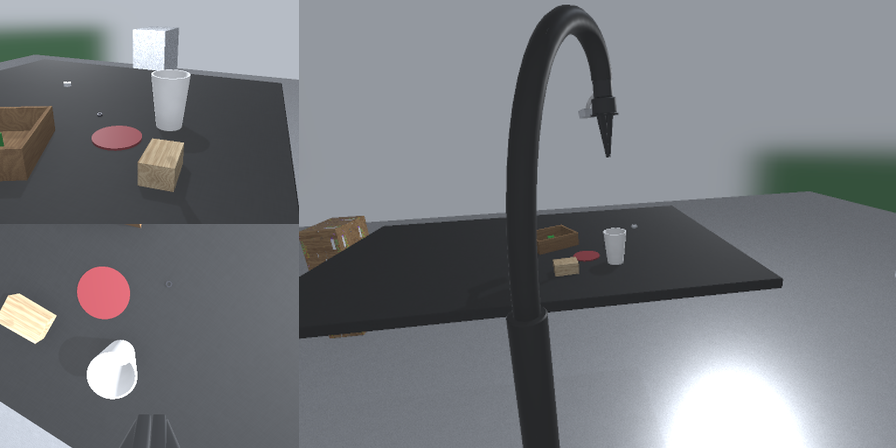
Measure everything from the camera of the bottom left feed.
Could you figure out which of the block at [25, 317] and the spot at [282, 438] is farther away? the spot at [282, 438]
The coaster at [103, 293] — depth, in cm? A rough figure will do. It's roughly 43 cm from the lens.
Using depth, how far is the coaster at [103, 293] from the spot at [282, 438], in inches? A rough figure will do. approx 17 in
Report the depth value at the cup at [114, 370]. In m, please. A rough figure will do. It's about 0.44 m away.
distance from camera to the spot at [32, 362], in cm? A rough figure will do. 46 cm, roughly.
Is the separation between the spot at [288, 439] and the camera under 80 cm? yep
